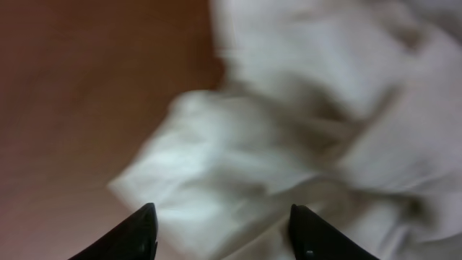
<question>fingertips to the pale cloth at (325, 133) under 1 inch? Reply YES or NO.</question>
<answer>NO.</answer>
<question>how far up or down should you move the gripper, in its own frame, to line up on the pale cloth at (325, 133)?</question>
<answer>2.3 cm up.</answer>
